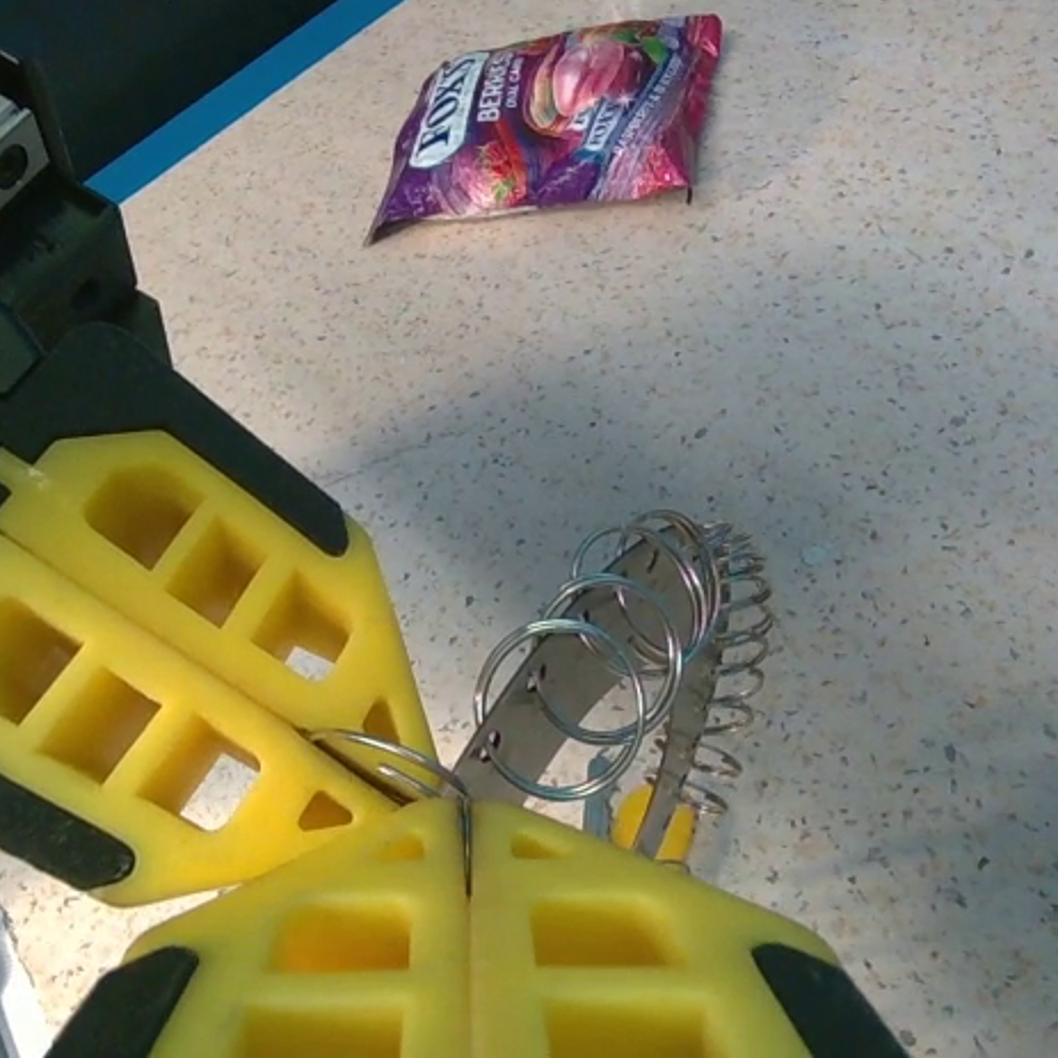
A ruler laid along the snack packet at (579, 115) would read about 15.5 cm.
